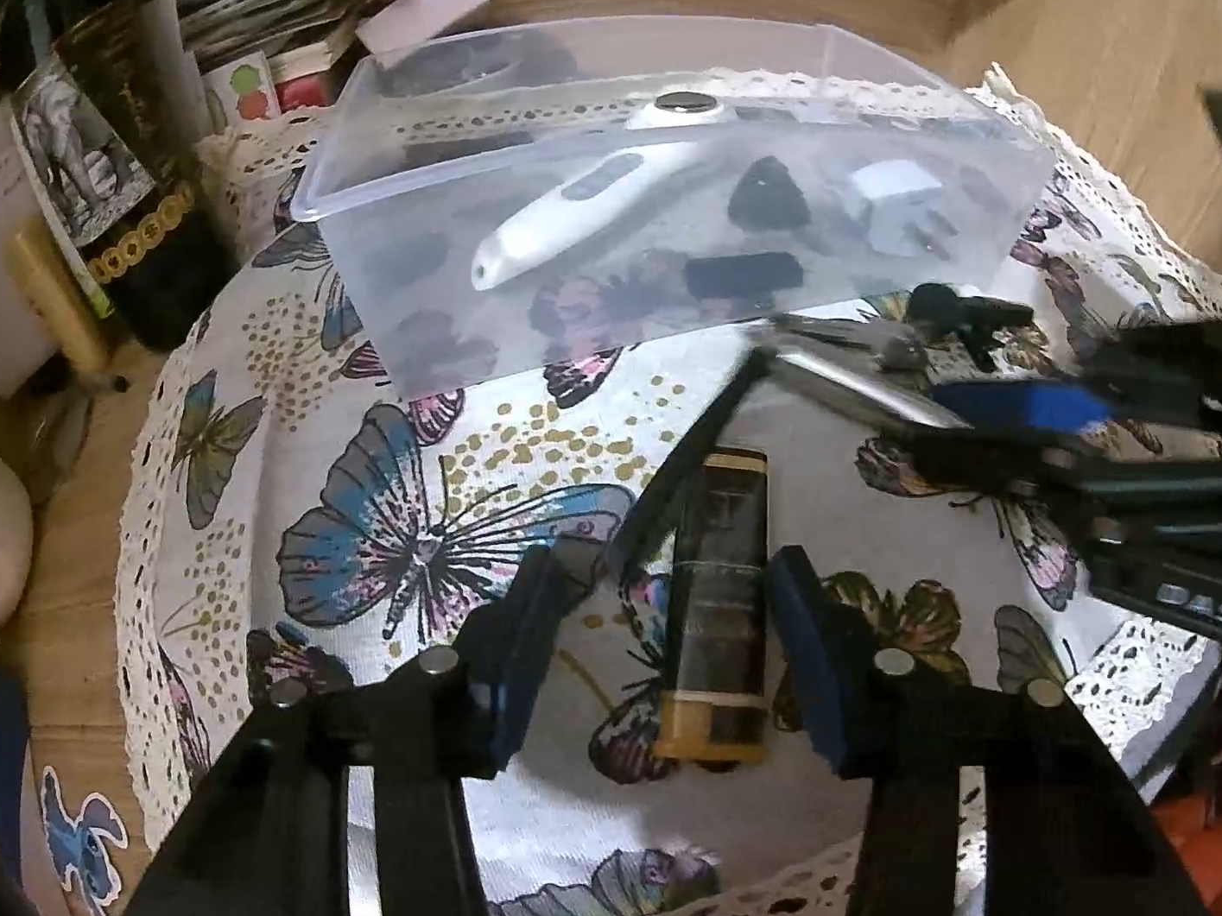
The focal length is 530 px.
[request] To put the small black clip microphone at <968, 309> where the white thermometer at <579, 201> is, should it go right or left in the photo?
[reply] left
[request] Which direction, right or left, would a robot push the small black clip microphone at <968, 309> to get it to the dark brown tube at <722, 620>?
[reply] left
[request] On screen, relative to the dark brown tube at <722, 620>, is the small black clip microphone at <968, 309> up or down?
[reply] up
